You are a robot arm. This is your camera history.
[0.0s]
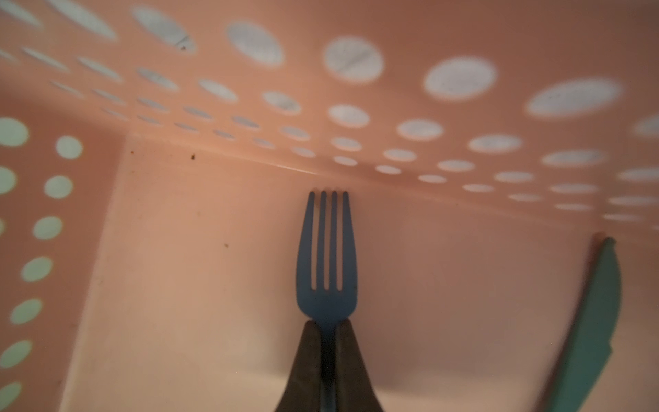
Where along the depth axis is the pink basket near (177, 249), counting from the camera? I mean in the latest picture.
approximately 100 millimeters

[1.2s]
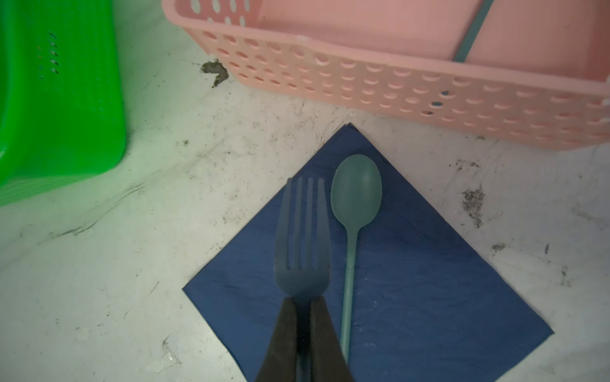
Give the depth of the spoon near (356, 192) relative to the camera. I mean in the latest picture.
approximately 170 millimeters

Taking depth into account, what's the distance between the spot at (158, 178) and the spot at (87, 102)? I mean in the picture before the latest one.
approximately 34 millimeters

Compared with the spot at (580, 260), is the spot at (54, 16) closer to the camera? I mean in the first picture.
yes

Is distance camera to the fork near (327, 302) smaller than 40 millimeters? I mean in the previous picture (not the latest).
no

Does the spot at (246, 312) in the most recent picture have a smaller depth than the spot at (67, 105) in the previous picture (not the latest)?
no

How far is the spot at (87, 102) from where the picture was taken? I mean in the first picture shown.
approximately 75 millimeters

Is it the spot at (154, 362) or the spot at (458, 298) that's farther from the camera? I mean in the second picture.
the spot at (154, 362)

